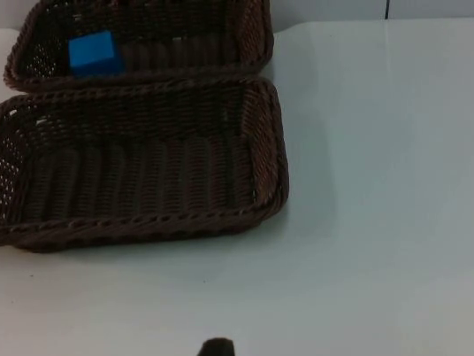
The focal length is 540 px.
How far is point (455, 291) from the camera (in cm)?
45.0
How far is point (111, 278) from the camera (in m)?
0.486
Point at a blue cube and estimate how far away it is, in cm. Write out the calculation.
Position in the image: (95, 55)
Edges: (70, 60), (117, 51)
Span in pixels = sqrt((117 - 70)**2 + (60 - 51)**2) = 48 px
Real span ~ 5.3 cm
Depth = focal length * real span / span in pixels = 540 * 5.3 / 48 = 59.6 cm
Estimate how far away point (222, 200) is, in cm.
51.9
